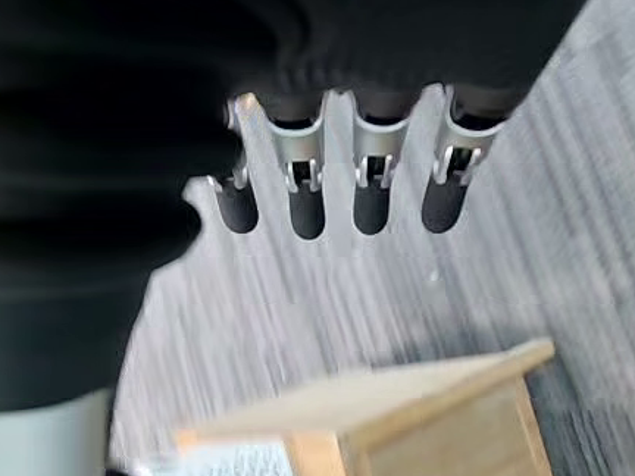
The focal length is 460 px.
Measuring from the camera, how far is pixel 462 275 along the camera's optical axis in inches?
28.32

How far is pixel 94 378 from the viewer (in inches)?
2.52

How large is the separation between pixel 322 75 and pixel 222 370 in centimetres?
129.6

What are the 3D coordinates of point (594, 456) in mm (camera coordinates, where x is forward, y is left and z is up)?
(590, -366, -287)

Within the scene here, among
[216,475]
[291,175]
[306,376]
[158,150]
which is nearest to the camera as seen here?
[158,150]

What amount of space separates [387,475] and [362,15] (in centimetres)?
39.2

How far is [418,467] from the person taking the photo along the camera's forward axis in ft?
1.334

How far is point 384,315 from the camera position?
32.91 inches

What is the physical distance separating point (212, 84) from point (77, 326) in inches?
1.41

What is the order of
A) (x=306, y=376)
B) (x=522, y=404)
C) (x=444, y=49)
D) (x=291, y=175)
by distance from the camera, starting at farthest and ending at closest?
(x=306, y=376) > (x=522, y=404) > (x=291, y=175) > (x=444, y=49)

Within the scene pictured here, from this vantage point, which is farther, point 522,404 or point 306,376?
point 306,376

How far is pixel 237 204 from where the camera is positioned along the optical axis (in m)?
0.165

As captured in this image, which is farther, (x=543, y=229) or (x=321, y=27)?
(x=543, y=229)

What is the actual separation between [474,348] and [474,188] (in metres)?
0.243

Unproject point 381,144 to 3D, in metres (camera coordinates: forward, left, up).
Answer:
(0.147, -0.019, 0.028)

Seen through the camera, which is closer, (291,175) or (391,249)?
(291,175)

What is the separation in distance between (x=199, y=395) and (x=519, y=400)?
1.087 meters

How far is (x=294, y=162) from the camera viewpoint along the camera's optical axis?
154mm

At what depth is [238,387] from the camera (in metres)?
1.225

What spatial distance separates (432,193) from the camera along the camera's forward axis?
15.6cm

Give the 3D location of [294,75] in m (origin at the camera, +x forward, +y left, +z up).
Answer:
(0.077, 0.004, 0.025)

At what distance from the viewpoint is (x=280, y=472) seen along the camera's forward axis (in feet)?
1.245

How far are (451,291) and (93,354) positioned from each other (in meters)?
0.718
